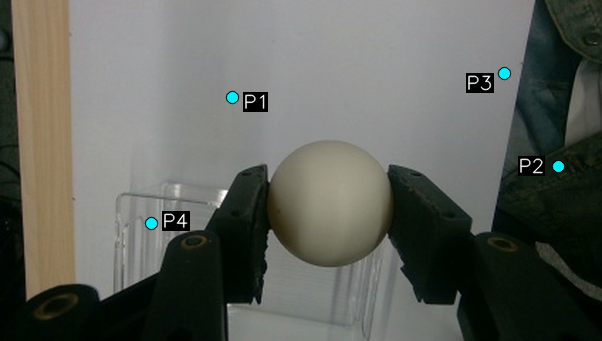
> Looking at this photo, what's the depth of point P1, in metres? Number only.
0.351
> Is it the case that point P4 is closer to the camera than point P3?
nope
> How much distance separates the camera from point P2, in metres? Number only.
0.397
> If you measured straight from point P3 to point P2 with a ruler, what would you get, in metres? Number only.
0.179
